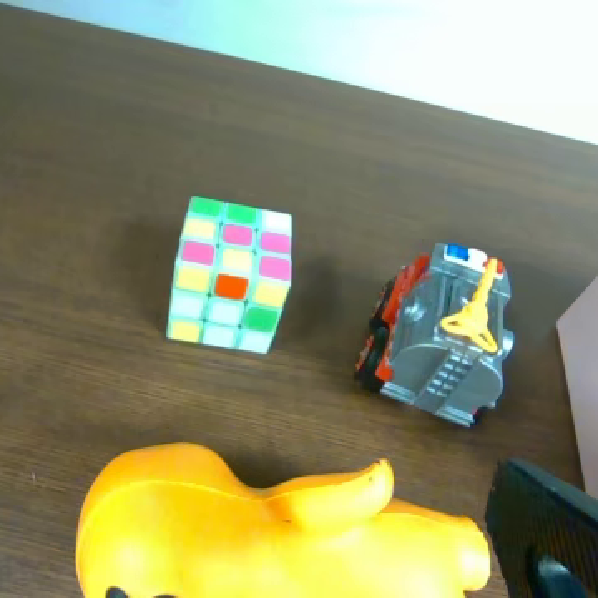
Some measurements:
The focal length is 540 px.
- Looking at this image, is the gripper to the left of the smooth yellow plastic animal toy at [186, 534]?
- no
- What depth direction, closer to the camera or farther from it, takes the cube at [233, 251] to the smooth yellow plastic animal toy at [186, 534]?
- closer
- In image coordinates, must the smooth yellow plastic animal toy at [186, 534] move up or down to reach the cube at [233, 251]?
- up
